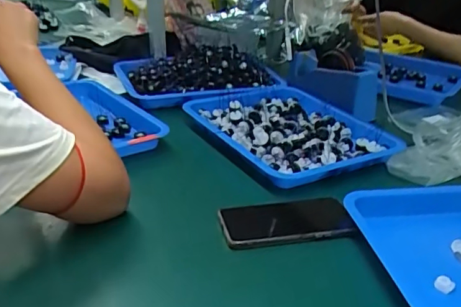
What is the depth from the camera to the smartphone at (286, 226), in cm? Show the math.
Edges: (221, 230), (349, 216)
True span across the line of sight ≈ 16.1 cm
Span in the image = √((349 - 221)² + (230 - 216)²) = 129 px
Focal length ≈ 480 px
Depth = focal length × true span / span in the image = 480 × 16.1 / 129 = 59.9 cm
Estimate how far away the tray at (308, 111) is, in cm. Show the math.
Edges: (183, 105), (403, 146)
True span across the line of sight ≈ 38.7 cm
Span in the image = √((403 - 183)² + (146 - 105)²) = 224 px
Depth = focal length × true span / span in the image = 480 × 38.7 / 224 = 82.9 cm
